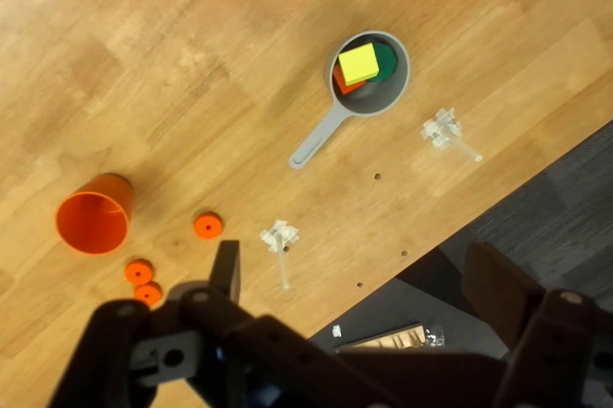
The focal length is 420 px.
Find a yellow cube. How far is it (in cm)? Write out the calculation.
Position in the image: (359, 63)
Edges: (341, 70), (376, 58)
Span in the image = √((376 − 341)² + (70 − 58)²) = 37 px
True span ≈ 3.6 cm
Depth = focal length × true span ÷ span in the image = 420 × 3.6 ÷ 37 = 40.9 cm
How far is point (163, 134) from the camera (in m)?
0.502
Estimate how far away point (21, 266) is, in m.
0.560
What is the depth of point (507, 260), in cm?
13.7
